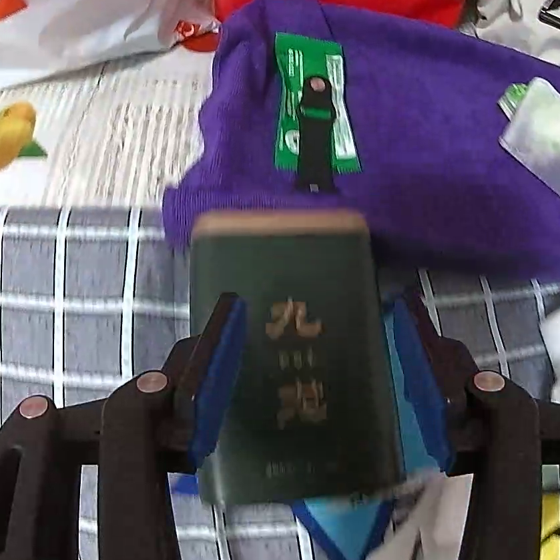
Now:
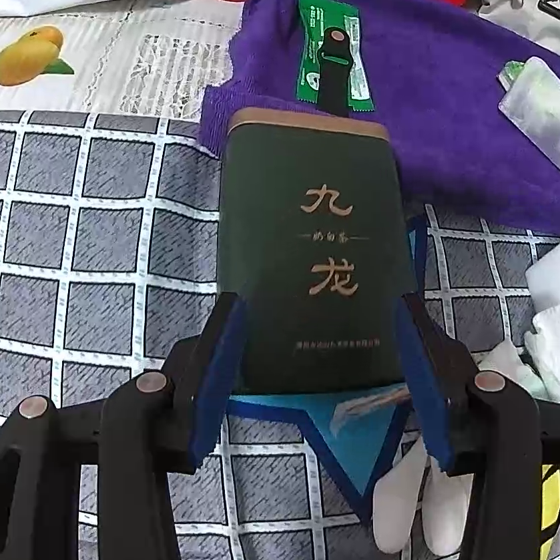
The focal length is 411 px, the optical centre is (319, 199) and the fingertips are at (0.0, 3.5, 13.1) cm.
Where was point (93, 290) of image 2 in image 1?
[84, 391]
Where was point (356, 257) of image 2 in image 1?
[325, 376]
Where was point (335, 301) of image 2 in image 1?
[305, 430]
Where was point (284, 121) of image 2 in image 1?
[247, 228]
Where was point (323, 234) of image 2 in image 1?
[289, 355]
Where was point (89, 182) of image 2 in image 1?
[69, 283]
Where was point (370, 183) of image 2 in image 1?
[340, 289]
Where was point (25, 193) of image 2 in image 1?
[12, 296]
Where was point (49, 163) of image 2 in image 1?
[29, 264]
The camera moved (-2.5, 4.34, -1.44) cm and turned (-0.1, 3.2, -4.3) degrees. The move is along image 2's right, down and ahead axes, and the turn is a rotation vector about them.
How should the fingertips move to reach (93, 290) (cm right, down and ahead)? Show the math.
In image 1: (84, 391)
Lens distortion: too large to triangulate
Estimated depth ≈ 17.3 cm
Right of the camera ≈ -10.9 cm
Down from the camera ≈ 4.4 cm
From the fingertips = (right, down, depth) - fingertips = (-10.9, 4.4, 17.3) - (0.0, 3.5, 13.1) = (-10.9, 0.9, 4.2) cm
If I closed now, would that point be between the fingertips? no
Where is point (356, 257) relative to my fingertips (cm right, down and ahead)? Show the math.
In image 1: (325, 376)
Lens distortion: too large to triangulate
Estimated depth ≈ 15.8 cm
Right of the camera = (x - centre x) · depth / focal length = (356 - 319) · 15.8 / 411 = 1.4 cm
Down from the camera = (y - centre y) · depth / focal length = (257 - 199) · 15.8 / 411 = 2.2 cm
From the fingertips = (right, down, depth) - fingertips = (1.4, 2.2, 15.8) - (0.0, 3.5, 13.1) = (1.4, -1.3, 2.7) cm
If I closed now, would that point be between the fingertips? no
